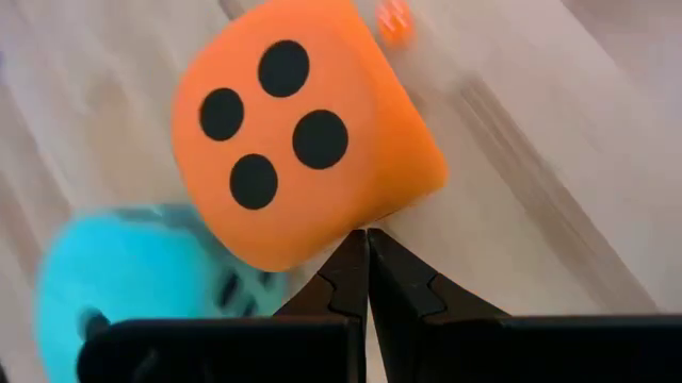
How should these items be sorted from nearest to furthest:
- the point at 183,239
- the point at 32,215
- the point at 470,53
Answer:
the point at 183,239, the point at 470,53, the point at 32,215

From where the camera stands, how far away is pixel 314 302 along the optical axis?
0.063 metres

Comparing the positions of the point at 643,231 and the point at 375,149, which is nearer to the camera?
the point at 375,149

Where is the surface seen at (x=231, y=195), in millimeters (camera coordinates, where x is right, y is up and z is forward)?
(-34, -2, 110)

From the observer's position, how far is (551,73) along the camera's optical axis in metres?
0.151

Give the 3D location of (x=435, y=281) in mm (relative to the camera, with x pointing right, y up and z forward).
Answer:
(20, -19, 72)

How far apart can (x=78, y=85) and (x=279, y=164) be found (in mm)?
231

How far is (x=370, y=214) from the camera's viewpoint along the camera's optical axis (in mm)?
101

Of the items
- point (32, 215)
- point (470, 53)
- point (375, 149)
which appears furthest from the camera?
point (32, 215)

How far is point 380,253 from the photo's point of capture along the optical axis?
87 mm

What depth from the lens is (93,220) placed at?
0.139 m

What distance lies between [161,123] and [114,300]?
5.03 inches

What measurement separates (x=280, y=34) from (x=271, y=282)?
11.1cm

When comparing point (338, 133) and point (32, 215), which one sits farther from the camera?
point (32, 215)

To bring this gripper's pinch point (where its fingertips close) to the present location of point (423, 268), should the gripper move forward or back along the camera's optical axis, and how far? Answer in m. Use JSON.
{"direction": "back", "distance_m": 0.031}

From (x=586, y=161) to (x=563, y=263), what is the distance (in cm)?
4.5

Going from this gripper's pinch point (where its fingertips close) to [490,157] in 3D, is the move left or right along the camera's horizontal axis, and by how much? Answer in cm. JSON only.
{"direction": "right", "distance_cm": 5.9}

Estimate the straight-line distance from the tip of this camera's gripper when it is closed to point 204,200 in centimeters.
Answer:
5.7

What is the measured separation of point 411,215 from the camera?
0.172 m

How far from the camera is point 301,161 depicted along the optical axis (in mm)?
102

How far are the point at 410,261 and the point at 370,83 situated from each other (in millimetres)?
48

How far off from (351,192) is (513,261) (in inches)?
4.03

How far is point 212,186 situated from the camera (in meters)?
0.113

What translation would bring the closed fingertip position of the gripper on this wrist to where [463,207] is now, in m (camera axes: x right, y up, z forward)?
(0.048, 0.009, 0.055)

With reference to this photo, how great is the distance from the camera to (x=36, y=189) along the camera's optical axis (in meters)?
0.263

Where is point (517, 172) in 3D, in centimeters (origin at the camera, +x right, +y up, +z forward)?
(8.1, 0.7, 15.7)
